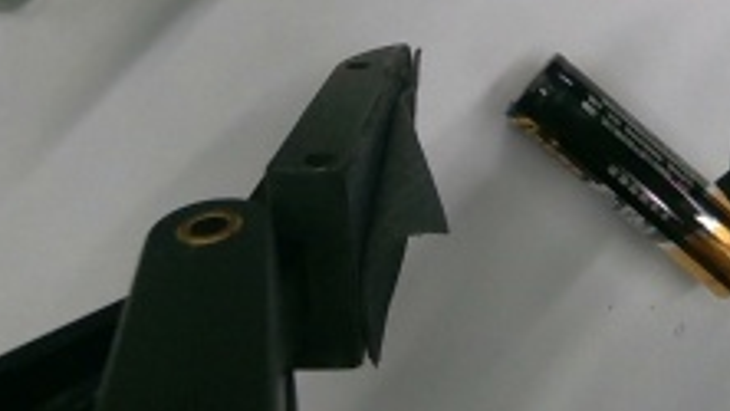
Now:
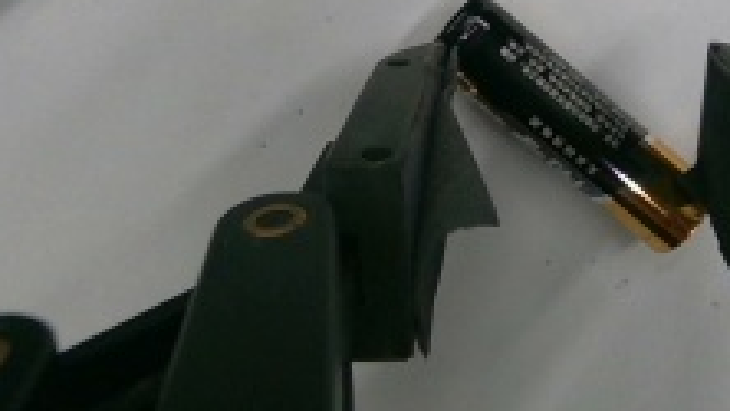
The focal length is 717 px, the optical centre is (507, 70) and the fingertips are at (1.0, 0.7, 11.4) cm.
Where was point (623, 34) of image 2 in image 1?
[687, 91]
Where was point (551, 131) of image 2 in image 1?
[627, 180]
